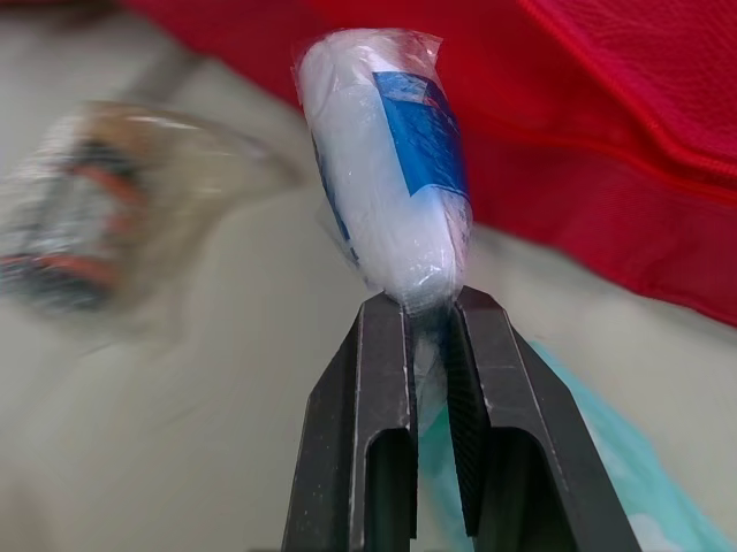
Could you tell me how far apart the white-and-blue roll at (385, 162) and the surface at (638, 137) really are? Give it in centimeters.

9 centimetres.

how far is it the surface at (362, 315) to the surface at (184, 311)
Give it in centimeters.

7 centimetres.

distance the surface at (219, 327) and the surface at (416, 67)
Give it in centimeters.

9 centimetres.

